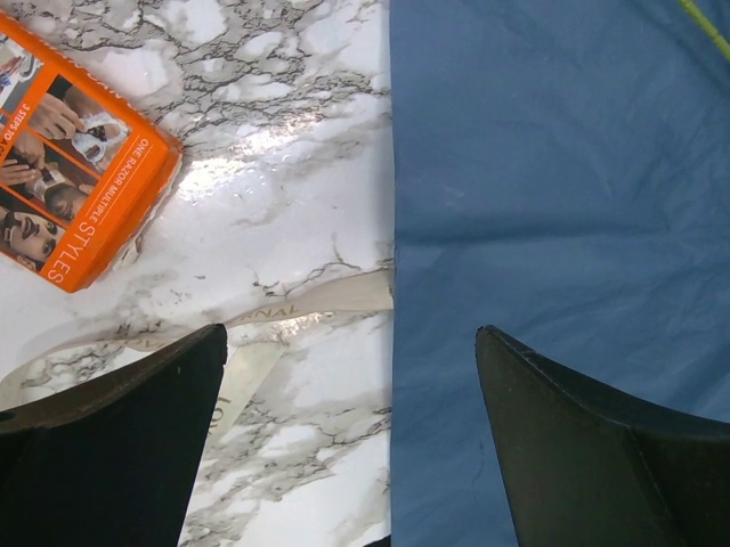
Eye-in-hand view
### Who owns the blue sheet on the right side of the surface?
I can't tell who owns the blue sheet from this photo.

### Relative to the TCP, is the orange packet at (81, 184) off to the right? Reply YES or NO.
NO

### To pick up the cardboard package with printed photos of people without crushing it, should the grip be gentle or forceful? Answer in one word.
Gentle

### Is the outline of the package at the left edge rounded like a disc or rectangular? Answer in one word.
Rectangular

